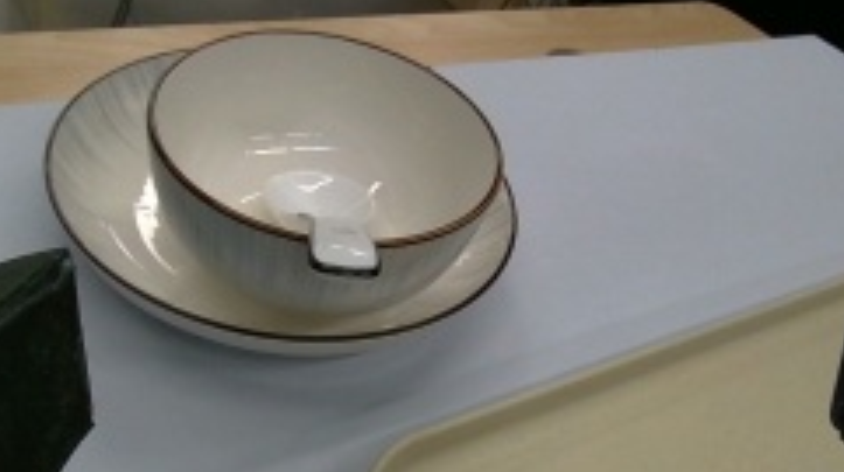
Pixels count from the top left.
1.9 in of clearance, enough for the bowl at pixel <327, 169>?
[A] Yes
[B] No

[B]

Depth reading at the bowl at pixel <327, 169>?
[A] 11.7 in
[B] 23.7 in
[C] 48.1 in

[A]

